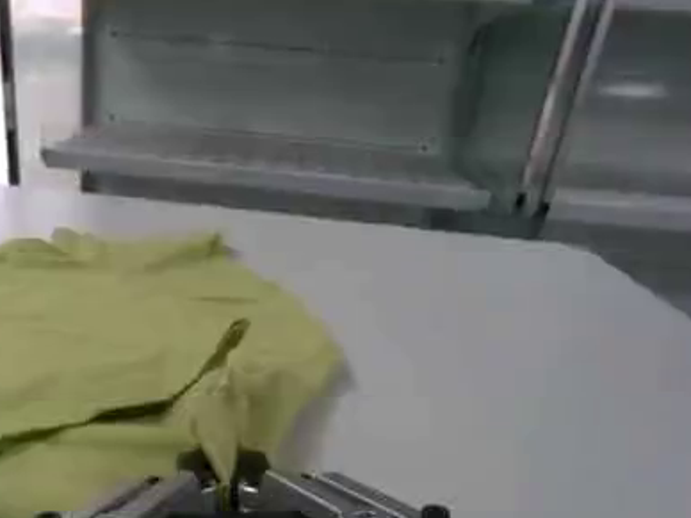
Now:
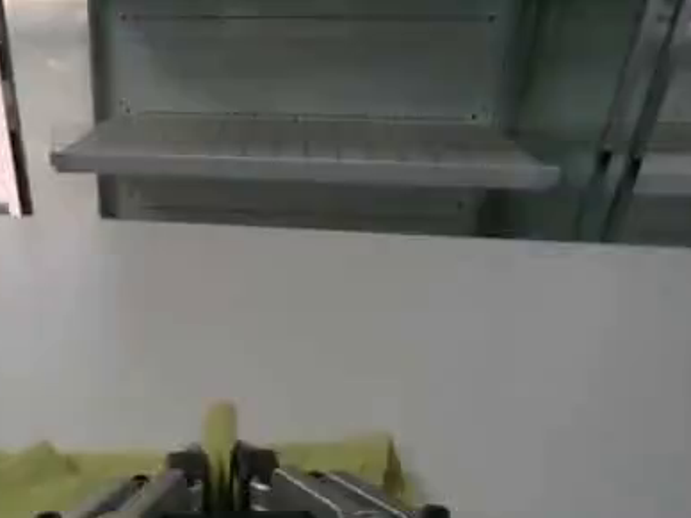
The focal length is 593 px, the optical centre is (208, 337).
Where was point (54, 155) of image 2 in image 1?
[44, 152]
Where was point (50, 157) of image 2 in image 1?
[41, 153]
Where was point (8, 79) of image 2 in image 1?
[9, 81]
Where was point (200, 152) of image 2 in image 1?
[178, 157]
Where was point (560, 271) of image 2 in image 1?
[462, 252]
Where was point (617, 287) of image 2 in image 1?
[503, 265]
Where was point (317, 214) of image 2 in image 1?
hidden
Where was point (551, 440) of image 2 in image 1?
[428, 344]
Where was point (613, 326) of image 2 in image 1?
[492, 287]
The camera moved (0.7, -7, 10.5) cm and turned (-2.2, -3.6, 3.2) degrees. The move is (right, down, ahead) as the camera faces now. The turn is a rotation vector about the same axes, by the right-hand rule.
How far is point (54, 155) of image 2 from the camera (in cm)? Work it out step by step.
Match in image 1: (44, 152)
Lens distortion: small
Without the rotation = (44, 152) rotated by (2.2, 3.6, -3.2) degrees = (71, 138)
Shift in x = 71 − 54 = 17 px
Pixels from centre = 71 − 208 = -137 px
Depth = (focal length × move right − pixels from centre × move ahead) ÷ shift = (593 × 0.7 − (-137) × 10.5) ÷ 17 = (415.1 − (-1438.5)) ÷ 17 = 1853.6 ÷ 17 = 109.0 cm
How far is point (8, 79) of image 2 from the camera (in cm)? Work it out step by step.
Match in image 1: (9, 81)
Lens distortion: small
Without the rotation = (9, 81) rotated by (2.2, 3.6, -3.2) degrees = (32, 69)
Shift in x = 32 − 8 = 24 px
Pixels from centre = 32 − 208 = -176 px
Depth = (focal length × move right − pixels from centre × move ahead) ÷ shift = (593 × 0.7 − (-176) × 10.5) ÷ 24 = (415.1 − (-1848)) ÷ 24 = 2263.1 ÷ 24 = 94.3 cm
